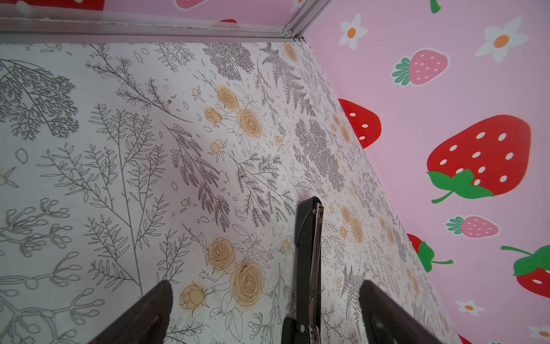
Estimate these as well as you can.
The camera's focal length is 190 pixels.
> how far do I still have to push forward to be even with the stapler at pixel <300, 330>
Tell me briefly.
0.048 metres.
> My hand camera: how far up or down to the stapler at pixel <300, 330> from my aim? Tell me briefly.
0.126 metres down.
> The stapler at pixel <300, 330>, left of the hand or right of it? Tell me briefly.
Should be right.
